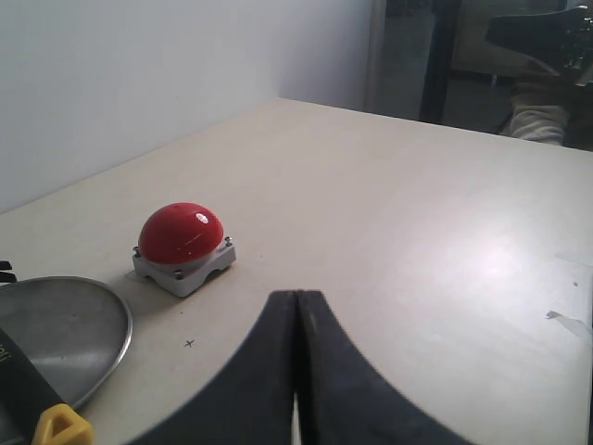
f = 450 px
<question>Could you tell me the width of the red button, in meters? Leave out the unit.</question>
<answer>0.087</answer>
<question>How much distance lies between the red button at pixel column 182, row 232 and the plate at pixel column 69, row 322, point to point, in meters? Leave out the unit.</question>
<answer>0.135</answer>
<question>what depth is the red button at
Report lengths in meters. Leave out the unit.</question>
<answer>0.481</answer>
